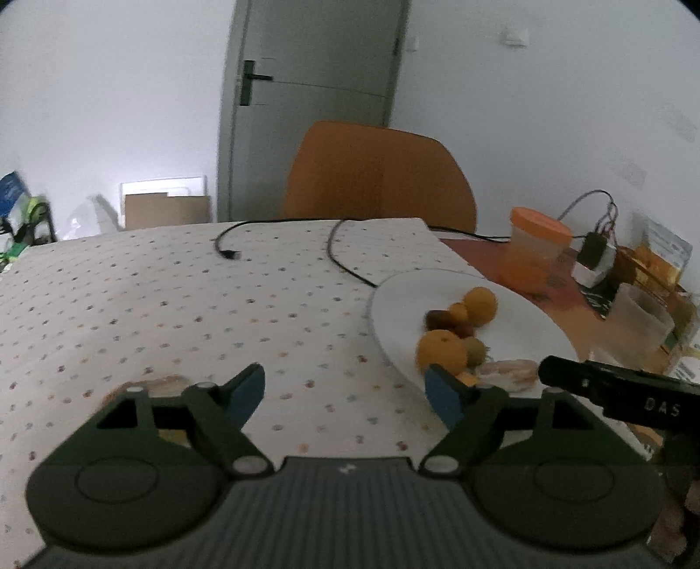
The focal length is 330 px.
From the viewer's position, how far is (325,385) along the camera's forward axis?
23.6 cm

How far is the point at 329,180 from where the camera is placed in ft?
2.15

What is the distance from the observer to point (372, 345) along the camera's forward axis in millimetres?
282

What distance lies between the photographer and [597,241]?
478 mm

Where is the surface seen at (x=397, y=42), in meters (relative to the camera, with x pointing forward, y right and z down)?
(1.338, 0.261, -1.327)

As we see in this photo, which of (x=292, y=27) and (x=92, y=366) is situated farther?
(x=292, y=27)

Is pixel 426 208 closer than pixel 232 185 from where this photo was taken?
Yes

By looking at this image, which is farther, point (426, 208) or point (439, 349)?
point (426, 208)

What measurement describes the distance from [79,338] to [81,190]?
157.9 cm

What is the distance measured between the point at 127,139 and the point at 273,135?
2.459 ft

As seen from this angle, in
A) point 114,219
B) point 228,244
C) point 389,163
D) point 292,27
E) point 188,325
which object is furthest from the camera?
point 114,219

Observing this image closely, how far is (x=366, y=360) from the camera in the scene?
0.27 meters

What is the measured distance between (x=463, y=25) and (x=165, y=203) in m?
1.57

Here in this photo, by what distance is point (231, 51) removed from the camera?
112.7cm

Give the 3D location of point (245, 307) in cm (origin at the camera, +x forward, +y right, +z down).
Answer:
(29.9, -9.7, 1.4)

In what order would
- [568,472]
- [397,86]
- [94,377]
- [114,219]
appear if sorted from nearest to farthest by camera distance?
[568,472] < [94,377] < [114,219] < [397,86]

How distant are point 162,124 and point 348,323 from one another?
4.978 ft

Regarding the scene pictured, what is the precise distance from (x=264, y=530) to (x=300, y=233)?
44.2 centimetres

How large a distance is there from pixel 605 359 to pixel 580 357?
3.6 cm

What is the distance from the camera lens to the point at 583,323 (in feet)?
1.26

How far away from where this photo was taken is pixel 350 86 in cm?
142.2

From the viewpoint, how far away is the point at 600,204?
0.64 m

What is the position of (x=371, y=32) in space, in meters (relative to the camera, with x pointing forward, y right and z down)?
(1.275, 0.121, -1.337)
